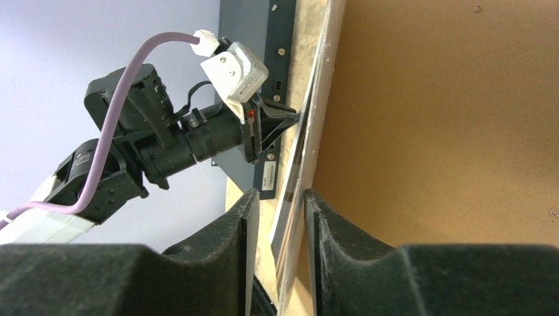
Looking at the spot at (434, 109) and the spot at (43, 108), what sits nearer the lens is the spot at (434, 109).
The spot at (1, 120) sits 22.8 inches from the camera.
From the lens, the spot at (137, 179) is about 12.4 inches away.
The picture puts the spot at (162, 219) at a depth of 29.9 inches.
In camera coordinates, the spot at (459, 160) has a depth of 8.4 inches.
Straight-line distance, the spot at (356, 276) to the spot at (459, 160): 8.1 inches.
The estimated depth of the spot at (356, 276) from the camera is 1.8 inches.
